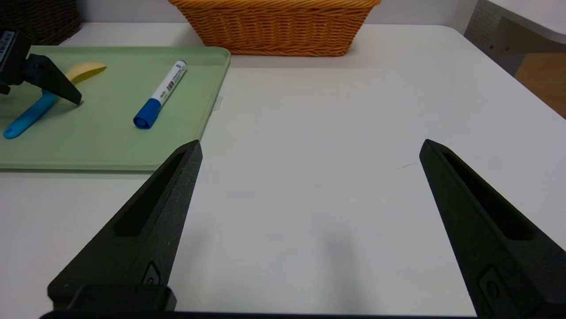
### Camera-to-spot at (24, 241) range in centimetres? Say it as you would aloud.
Twenty-one centimetres.

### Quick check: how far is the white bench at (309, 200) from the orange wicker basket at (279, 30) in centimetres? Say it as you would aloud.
Twenty-eight centimetres.

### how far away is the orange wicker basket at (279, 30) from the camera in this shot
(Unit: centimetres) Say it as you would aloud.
Forty-one centimetres.

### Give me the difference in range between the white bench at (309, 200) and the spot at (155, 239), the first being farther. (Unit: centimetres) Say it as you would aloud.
Sixteen centimetres.

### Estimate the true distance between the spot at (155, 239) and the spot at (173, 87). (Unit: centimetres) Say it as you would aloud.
Thirty-three centimetres.

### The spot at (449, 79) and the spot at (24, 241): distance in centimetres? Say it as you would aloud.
Forty-nine centimetres.

